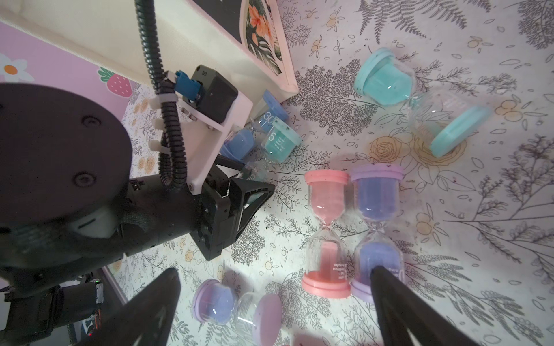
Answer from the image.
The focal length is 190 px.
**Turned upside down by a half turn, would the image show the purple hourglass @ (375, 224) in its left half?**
yes

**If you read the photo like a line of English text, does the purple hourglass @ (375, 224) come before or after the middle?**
after

